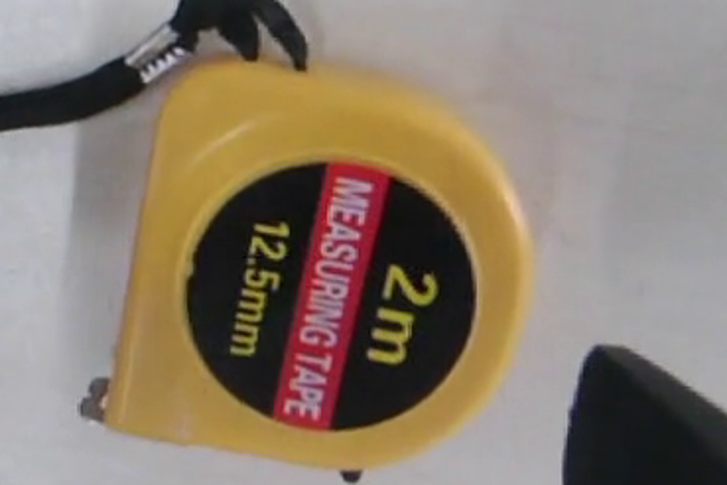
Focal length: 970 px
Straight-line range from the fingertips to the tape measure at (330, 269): 2.6 cm.
